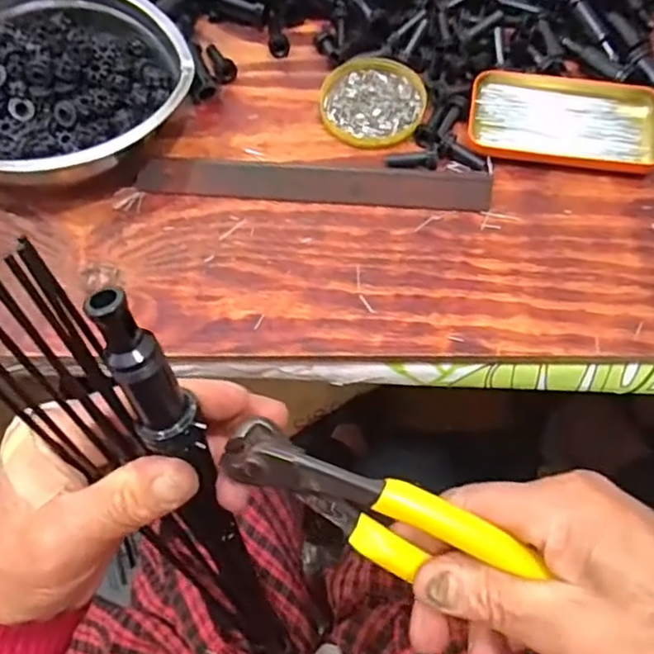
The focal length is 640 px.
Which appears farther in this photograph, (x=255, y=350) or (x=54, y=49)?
(x=54, y=49)

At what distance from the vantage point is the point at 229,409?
0.25 meters

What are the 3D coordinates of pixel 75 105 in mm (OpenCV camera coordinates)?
(-197, -173, 503)

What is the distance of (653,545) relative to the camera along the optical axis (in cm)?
20.9

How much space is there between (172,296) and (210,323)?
0.04m

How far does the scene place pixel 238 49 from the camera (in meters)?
0.57

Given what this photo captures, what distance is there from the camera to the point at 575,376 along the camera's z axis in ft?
1.49

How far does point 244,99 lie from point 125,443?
371 millimetres

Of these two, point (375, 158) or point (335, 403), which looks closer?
point (375, 158)

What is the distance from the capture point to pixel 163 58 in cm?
51.0

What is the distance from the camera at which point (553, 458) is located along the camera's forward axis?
1115mm

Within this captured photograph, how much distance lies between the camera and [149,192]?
0.51 metres

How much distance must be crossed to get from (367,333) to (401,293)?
3.9 cm

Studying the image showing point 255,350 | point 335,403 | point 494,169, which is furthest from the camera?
point 335,403

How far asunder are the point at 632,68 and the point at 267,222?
31.6cm

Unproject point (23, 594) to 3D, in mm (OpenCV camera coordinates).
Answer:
(-114, 100, 241)

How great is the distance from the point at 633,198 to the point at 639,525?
0.34 m

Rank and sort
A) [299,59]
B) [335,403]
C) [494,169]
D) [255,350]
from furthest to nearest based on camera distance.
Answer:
1. [335,403]
2. [299,59]
3. [494,169]
4. [255,350]

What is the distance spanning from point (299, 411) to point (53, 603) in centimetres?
90.3

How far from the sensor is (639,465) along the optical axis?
3.383 ft

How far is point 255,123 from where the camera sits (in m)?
0.53

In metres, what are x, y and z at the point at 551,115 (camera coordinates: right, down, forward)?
(0.180, -0.170, 0.516)

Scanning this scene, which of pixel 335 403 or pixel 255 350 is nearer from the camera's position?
pixel 255 350
